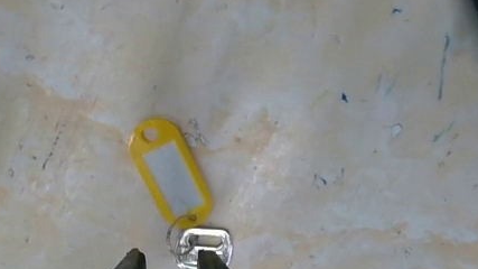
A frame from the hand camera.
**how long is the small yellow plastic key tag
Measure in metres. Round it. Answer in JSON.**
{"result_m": 0.05}

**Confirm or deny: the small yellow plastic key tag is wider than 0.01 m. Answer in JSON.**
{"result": true}

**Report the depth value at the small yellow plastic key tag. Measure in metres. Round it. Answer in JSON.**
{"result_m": 0.18}

